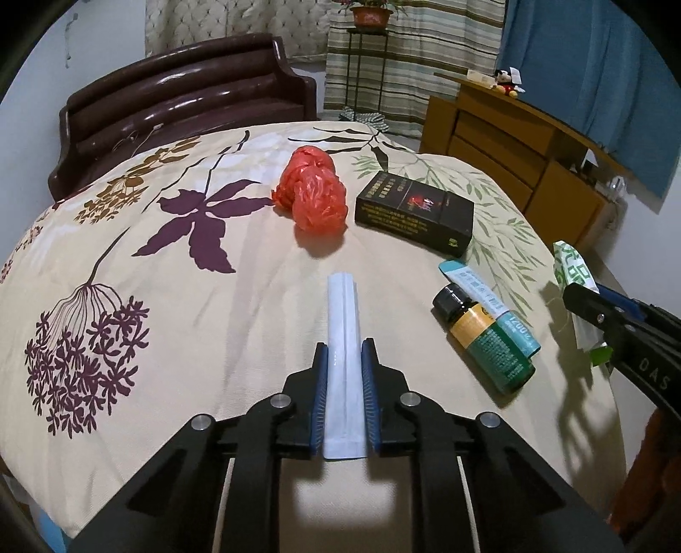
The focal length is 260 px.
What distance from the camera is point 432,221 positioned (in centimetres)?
17.2

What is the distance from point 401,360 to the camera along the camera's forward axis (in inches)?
5.08

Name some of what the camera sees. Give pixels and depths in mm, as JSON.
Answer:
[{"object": "floral bedspread", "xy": [128, 213], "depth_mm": 201}, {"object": "crumpled red plastic bag", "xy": [313, 192], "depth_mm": 159}, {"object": "long white paper packet", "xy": [341, 340], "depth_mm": 123}, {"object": "black box", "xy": [415, 211], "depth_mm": 178}, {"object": "small green bottle", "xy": [485, 336], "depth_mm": 119}, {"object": "dark headboard", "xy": [183, 98], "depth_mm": 1268}]

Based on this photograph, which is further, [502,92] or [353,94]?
[353,94]

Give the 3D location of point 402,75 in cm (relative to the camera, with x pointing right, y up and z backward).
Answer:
(46.9, 169.2, -155.9)

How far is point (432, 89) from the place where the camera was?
1.593 meters

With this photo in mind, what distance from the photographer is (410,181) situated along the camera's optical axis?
0.682 ft

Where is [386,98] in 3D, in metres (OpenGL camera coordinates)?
(0.344, 1.535, -1.710)

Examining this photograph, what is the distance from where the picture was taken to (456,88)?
1.478 meters

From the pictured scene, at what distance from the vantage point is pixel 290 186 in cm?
17.7

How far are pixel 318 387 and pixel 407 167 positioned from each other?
26.8 centimetres

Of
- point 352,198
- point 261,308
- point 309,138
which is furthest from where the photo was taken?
point 309,138

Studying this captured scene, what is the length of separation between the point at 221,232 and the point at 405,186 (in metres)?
0.153

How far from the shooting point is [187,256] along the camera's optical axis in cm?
16.5

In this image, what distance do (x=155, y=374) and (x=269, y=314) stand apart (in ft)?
0.252

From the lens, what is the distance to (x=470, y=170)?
29.1cm

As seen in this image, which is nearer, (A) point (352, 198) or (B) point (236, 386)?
(B) point (236, 386)

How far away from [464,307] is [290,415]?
0.103 m
